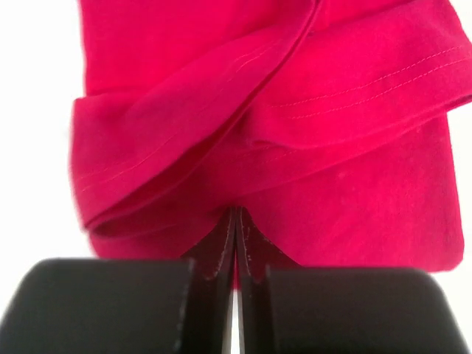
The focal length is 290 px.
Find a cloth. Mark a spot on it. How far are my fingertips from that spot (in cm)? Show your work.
Where the fingertips would meet: at (234, 214), depth ~ 14.9 cm
Cloth: at (296, 110), depth ~ 14.6 cm
Ahead = object depth - fingertip depth = 14.6 - 14.9 = -0.3 cm
Right of the fingertips ~ 3.1 cm
Down from the fingertips ~ -5.3 cm
Total distance = sqrt(ahead**2 + right**2 + down**2) = sqrt((-0.3)**2 + 3.1**2 + (-5.3)**2) = 6.1 cm
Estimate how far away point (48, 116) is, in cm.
16.9
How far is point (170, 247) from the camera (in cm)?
15.8
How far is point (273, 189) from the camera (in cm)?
15.7
